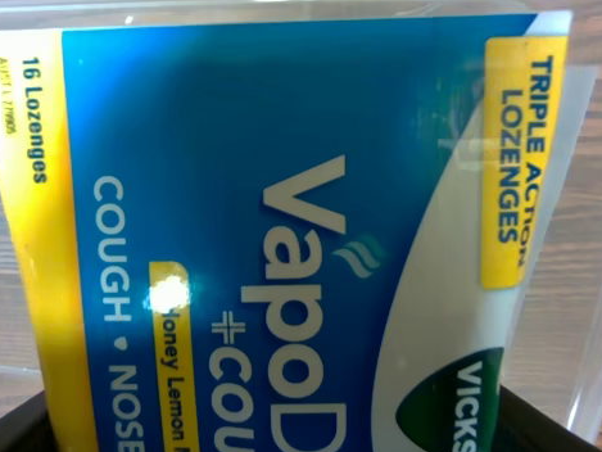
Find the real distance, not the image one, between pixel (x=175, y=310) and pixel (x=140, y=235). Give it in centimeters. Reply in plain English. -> approx 1.2 centimetres
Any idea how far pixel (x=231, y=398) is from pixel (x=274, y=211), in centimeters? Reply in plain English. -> Looks like 3.1 centimetres.
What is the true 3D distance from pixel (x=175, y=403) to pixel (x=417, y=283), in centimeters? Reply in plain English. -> 4.2 centimetres or so.
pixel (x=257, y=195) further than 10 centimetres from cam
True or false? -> false
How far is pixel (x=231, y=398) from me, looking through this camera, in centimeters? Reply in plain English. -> 6.5 centimetres.
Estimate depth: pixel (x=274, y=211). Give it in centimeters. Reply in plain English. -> 6.0 centimetres or so.
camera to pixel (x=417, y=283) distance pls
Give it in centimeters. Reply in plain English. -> Maybe 6.3 centimetres.
